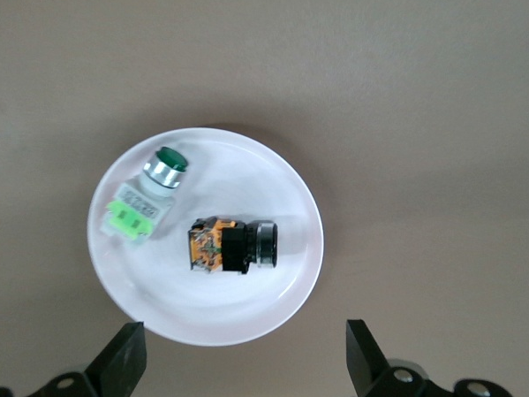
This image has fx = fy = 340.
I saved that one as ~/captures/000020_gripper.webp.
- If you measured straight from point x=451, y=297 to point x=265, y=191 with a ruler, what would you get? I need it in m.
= 0.19
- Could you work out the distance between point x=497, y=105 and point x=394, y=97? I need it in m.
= 0.08
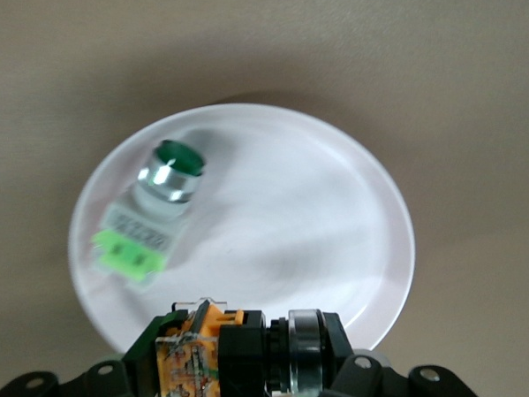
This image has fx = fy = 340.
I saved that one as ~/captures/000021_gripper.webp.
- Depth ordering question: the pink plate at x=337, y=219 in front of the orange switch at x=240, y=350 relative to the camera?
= No.
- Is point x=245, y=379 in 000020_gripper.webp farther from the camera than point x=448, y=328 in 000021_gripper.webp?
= Yes.
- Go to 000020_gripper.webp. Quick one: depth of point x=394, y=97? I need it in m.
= 0.25
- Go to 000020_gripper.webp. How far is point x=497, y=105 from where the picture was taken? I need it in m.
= 0.25
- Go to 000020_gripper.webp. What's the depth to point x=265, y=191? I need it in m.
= 0.27
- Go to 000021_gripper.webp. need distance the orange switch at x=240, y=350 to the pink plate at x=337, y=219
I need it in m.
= 0.09
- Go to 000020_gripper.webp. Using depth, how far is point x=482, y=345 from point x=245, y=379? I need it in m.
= 0.22
